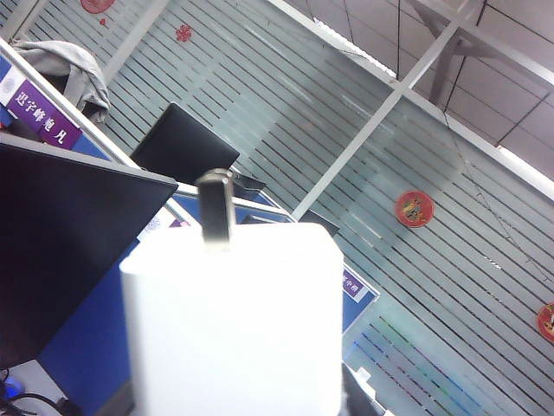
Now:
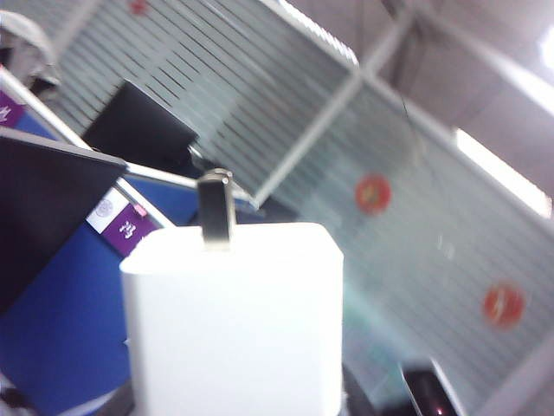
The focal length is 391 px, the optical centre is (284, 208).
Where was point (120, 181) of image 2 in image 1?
[169, 200]
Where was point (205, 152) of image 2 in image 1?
[244, 169]
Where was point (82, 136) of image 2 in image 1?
[131, 157]
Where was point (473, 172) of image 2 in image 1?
[521, 186]
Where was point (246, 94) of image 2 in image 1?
[284, 113]
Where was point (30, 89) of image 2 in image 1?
[83, 113]
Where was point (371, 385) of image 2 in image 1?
[414, 408]
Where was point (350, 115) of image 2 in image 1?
[388, 130]
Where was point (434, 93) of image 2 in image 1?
[476, 105]
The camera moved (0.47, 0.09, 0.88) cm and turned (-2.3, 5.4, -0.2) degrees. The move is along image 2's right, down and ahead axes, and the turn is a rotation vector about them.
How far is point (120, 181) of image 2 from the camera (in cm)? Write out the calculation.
Match in image 1: (169, 200)
Lens distortion: small
Without the rotation = (169, 200) rotated by (2.3, -5.4, 0.2) degrees = (128, 183)
Shift in x = 128 - 120 = 8 px, too small to triangulate
Depth by eye: about 74.1 cm
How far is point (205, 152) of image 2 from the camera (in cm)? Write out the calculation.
Match in image 1: (244, 169)
Lens distortion: small
Without the rotation = (244, 169) rotated by (2.3, -5.4, 0.2) degrees = (206, 152)
Shift in x = 206 - 205 = 1 px, too small to triangulate
Depth by eye: about 185.9 cm
